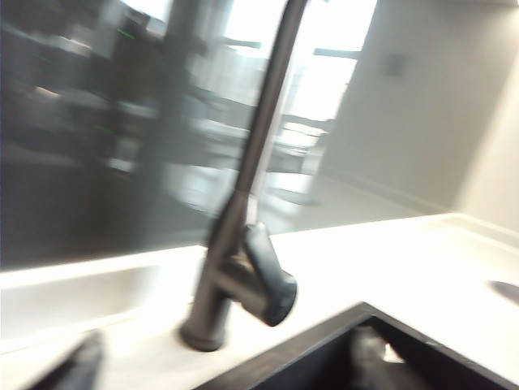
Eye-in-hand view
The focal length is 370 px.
Determine if the end effector, advanced 40cm along its pointing direction, would still be short of the faucet at (242, 271).
(A) No
(B) Yes
Answer:
A
